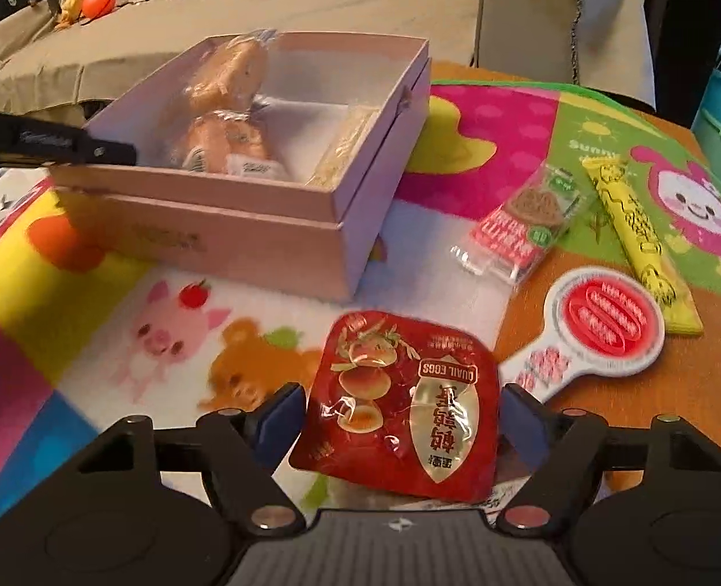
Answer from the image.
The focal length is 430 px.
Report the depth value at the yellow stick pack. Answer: 20.3 cm
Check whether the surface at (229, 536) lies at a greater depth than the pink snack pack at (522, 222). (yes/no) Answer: No
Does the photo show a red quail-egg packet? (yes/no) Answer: Yes
